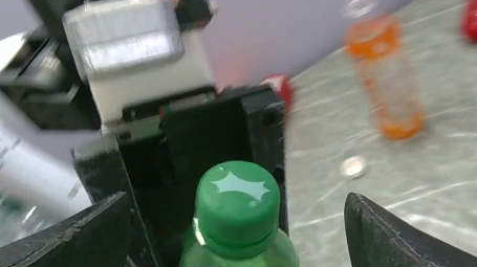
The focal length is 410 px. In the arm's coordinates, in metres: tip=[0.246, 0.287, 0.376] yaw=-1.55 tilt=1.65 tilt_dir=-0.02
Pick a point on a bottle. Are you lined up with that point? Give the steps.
Bottle: at (239, 263)
Where the gripper would land, going straight down: (236, 202)
Offset right in the picture ≈ -0.011 m
Offset up in the picture ≈ -0.010 m
Picture right, in the arm's axes = (cos(yaw), sin(yaw)) = (cos(-1.55), sin(-1.55)) = (0.021, -1.000)
Picture up, in the arm's axes = (-sin(yaw), cos(yaw)) = (1.000, 0.021)
Move = offset right * picture right + offset up * picture up = -0.011 * (0.021, -1.000) + (-0.010) * (1.000, 0.021) = (-0.010, 0.011) m
Target = tip + move = (0.246, 0.287) + (-0.010, 0.011) = (0.236, 0.298) m
Distance to move = sqrt((-0.010)^2 + 0.011^2) = 0.015 m
Lined up (within 0.02 m)? 0.015 < 0.02, so yes
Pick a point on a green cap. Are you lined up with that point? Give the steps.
Green cap: at (237, 191)
Where the gripper would land, going straight down: (236, 202)
Offset right in the picture ≈ 0.003 m
Offset up in the picture ≈ 0.001 m
Picture right, in the arm's axes = (cos(yaw), sin(yaw)) = (cos(-1.55), sin(-1.55)) = (0.021, -1.000)
Picture up, in the arm's axes = (-sin(yaw), cos(yaw)) = (1.000, 0.021)
Move = offset right * picture right + offset up * picture up = 0.003 * (0.021, -1.000) + 0.001 * (1.000, 0.021) = (0.001, -0.003) m
Target = tip + move = (0.246, 0.287) + (0.001, -0.003) = (0.247, 0.284) m
Distance to move = sqrt(0.001^2 + (-0.003)^2) = 0.003 m
Lined up (within 0.02 m)? 0.003 < 0.02, so yes
